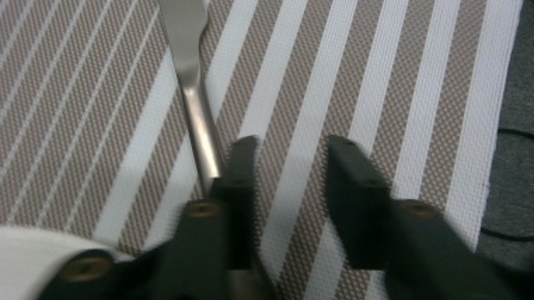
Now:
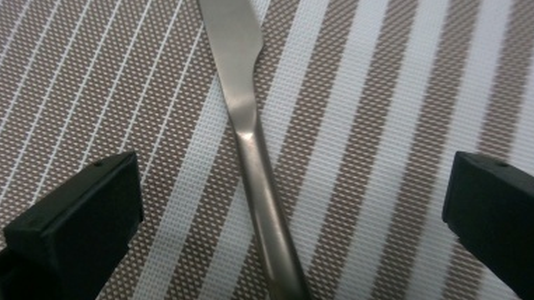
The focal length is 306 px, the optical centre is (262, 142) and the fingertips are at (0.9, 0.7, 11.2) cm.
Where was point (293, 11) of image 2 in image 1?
[231, 2]
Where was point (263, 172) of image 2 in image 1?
[204, 119]
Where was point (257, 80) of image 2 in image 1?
[202, 50]
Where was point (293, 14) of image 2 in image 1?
[231, 4]
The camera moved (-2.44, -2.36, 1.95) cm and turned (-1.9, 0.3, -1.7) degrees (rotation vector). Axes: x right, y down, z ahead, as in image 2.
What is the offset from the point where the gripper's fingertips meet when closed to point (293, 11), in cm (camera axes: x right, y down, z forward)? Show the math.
Match in image 1: (231, 2)
Lens distortion: small
Corrected for the turn = (231, 2) rotated by (1.9, -0.3, 1.7) degrees = (233, -11)
Shift in x = 233 − 293 = -60 px
Pixels from centre = 233 − 262 = -29 px
Depth = (focal length × move right − pixels from centre × move ahead) ÷ shift = (306 × (-2.44) − (-29) × 1.95) ÷ (-60) = (-746.64 − (-56.55)) ÷ (-60) = -690.09 ÷ (-60) = 11.5 cm
Right of the camera = (x − centre x) × depth ÷ focal length = (293 − 262) × 11.5 ÷ 306 = 1.2 cm
Down from the camera = (y − centre y) × depth ÷ focal length = (11 − 142) × 11.5 ÷ 306 = -4.9 cm
From the fingertips = (right, down, depth) − fingertips = (1.2, -4.9, 11.5) − (0.9, 0.7, 11.2) = (0.3, -5.6, 0.3) cm
Between the fingers? no
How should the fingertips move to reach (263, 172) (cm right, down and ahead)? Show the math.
Match in image 1: (204, 119)
Lens distortion: small
Corrected for the turn = (204, 119) rotated by (1.9, -0.3, 1.7) degrees = (203, 107)
Shift in y = 107 − 172 = -65 px
Pixels from centre = 107 − 142 = -35 px
Depth = (focal length × move down − pixels from centre × move ahead) ÷ shift = (306 × (-2.36) − (-35) × 1.95) ÷ (-65) = (-722.16 − (-68.25)) ÷ (-65) = -653.91 ÷ (-65) = 10.1 cm
Right of the camera = (x − centre x) × depth ÷ focal length = (263 − 262) × 10.1 ÷ 306 = 0.0 cm
Down from the camera = (y − centre y) × depth ÷ focal length = (172 − 142) × 10.1 ÷ 306 = 1.0 cm
From the fingertips = (right, down, depth) − fingertips = (0.0, 1.0, 10.1) − (0.9, 0.7, 11.2) = (-0.9, 0.3, -1.1) cm
Between the fingers? yes
